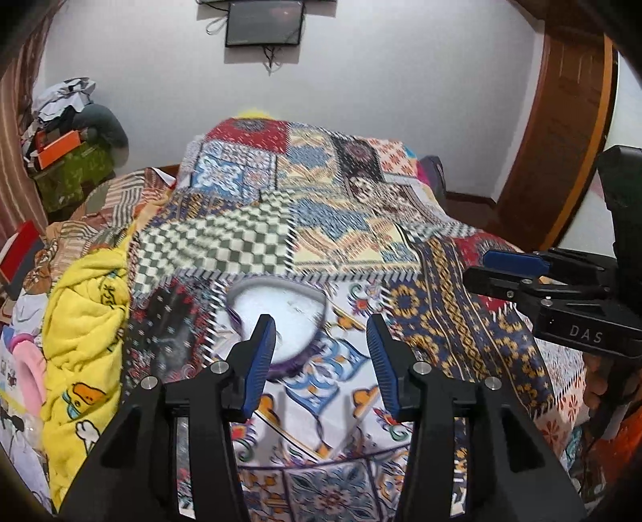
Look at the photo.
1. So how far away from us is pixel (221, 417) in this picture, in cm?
about 5.5 centimeters
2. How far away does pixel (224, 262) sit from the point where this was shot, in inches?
about 11.0 inches
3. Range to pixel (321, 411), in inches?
about 7.0 inches
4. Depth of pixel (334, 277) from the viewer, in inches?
about 11.8 inches
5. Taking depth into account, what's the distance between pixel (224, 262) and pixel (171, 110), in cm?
about 140.9 centimeters
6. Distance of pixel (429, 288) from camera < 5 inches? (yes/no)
no
